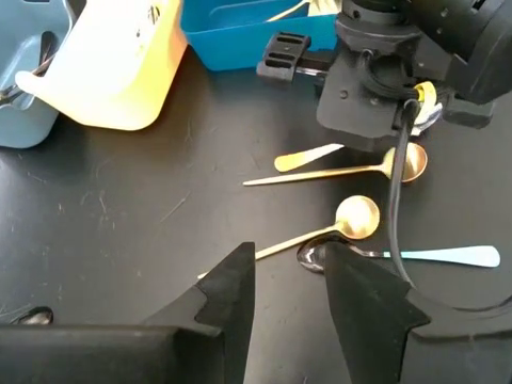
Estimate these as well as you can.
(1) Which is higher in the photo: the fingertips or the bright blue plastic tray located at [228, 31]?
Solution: The bright blue plastic tray located at [228, 31].
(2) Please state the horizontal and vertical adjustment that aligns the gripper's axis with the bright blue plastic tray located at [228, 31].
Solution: 4.1 centimetres left, 9.4 centimetres up.
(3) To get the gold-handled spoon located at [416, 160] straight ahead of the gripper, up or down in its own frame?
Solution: Down.
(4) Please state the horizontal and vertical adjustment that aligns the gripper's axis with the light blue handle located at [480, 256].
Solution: 17.7 centimetres right, 9.1 centimetres down.
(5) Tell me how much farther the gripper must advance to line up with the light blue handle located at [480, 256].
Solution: Around 15.7 centimetres.
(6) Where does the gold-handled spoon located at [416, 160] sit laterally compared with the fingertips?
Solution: 13.6 centimetres right.
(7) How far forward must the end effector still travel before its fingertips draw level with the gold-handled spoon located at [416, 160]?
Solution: Around 21.2 centimetres.
